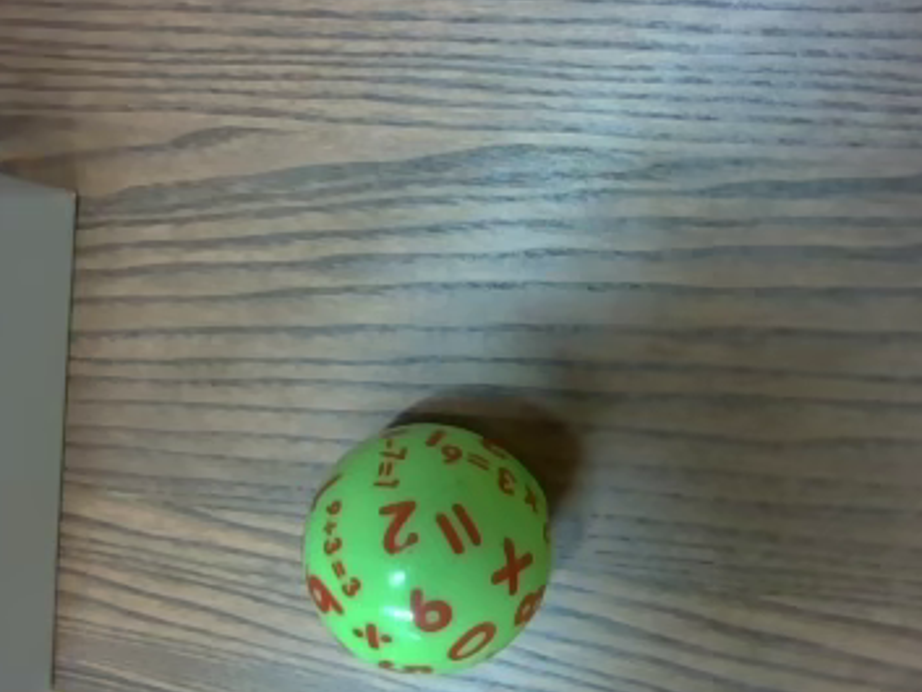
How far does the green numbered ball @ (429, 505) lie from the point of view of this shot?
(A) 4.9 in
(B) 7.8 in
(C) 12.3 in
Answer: (B)
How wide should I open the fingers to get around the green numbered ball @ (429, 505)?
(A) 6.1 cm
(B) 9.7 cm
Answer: (A)
